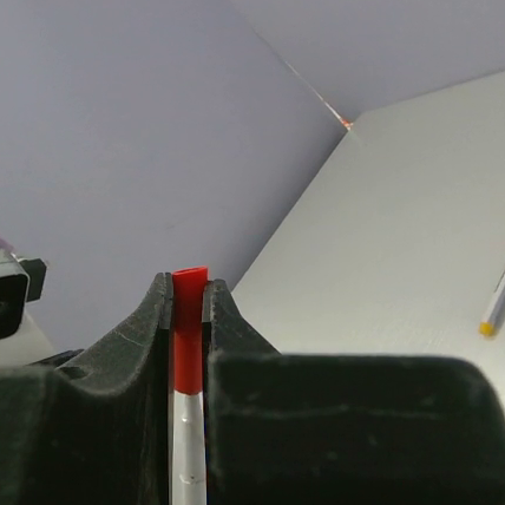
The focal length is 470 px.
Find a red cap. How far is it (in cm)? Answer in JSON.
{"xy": [189, 282], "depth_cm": 14.5}
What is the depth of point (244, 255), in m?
0.858
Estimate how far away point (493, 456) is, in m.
0.030
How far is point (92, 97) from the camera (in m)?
0.746
